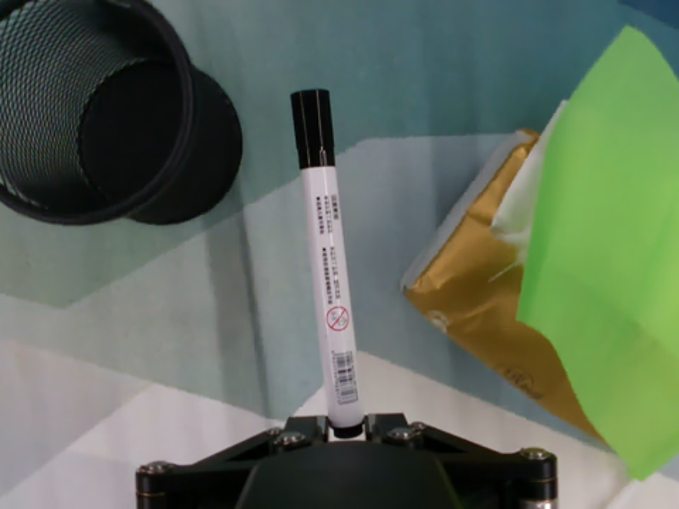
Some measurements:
which of the spot at pixel x=150, y=173 and the spot at pixel x=617, y=43 does the camera see from farther away
Answer:
Probably the spot at pixel x=150, y=173.
Depth reading at the spot at pixel x=603, y=153?
Answer:
It's roughly 10.1 inches from the lens.
camera to the spot at pixel x=624, y=430 distance pls
Answer:
It's roughly 9.9 inches from the lens.
how far away is the spot at pixel x=139, y=71 from the camera in this shot
Answer:
12.8 inches or so.
What's nearer the camera in this picture, the spot at pixel x=72, y=132 or the spot at pixel x=187, y=127?
Answer:
The spot at pixel x=187, y=127, by the look of it.
how far between the spot at pixel x=617, y=43 and the spot at pixel x=187, y=127
Answer:
Roughly 7.2 inches in a straight line.
Estimate how far the spot at pixel x=150, y=173 lies from the spot at pixel x=624, y=430 in the physical scene.
Answer:
Somewhere around 9.7 inches.
